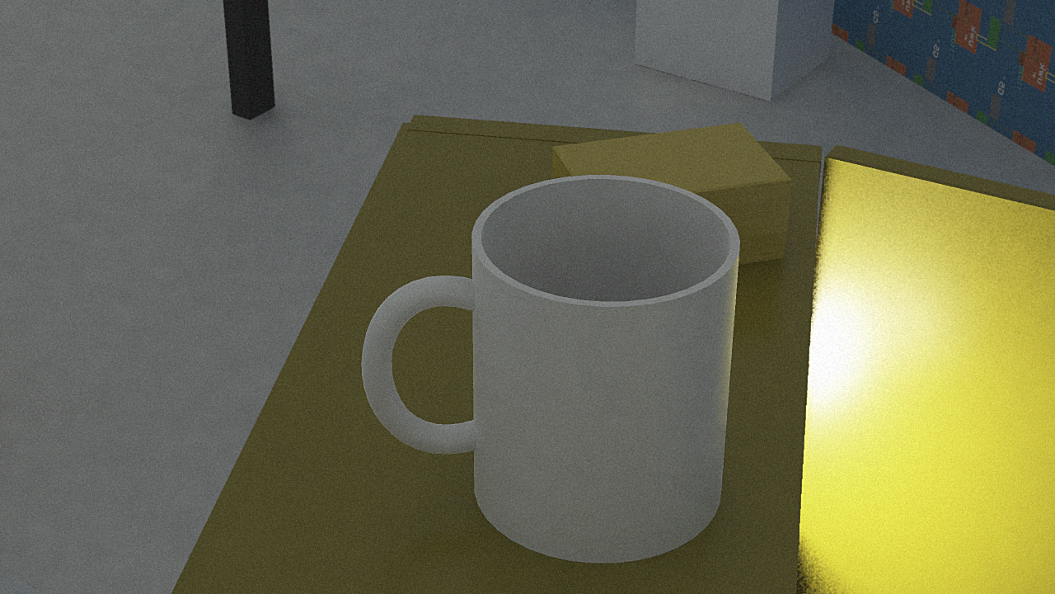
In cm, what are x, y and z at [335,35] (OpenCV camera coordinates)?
(-43.4, -59.1, 425.9)

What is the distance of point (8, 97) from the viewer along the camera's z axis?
13.015 feet

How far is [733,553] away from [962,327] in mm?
298

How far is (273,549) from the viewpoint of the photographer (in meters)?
0.620

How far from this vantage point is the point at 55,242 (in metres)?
3.439

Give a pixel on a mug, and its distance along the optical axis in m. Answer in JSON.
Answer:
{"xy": [585, 378], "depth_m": 0.578}

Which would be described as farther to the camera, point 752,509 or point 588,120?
point 588,120

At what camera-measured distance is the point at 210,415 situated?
2.972 m

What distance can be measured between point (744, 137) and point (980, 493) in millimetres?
238

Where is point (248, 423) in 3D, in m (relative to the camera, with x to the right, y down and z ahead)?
(-0.438, 0.199, 2.953)

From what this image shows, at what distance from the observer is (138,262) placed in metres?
3.380

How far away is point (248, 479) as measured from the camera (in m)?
0.653

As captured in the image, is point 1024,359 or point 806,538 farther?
point 806,538

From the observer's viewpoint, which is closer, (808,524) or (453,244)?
(453,244)

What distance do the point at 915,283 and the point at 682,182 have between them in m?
0.170

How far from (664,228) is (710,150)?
0.157 m

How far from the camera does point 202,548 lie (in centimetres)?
62.0

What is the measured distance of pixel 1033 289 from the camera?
84.9cm
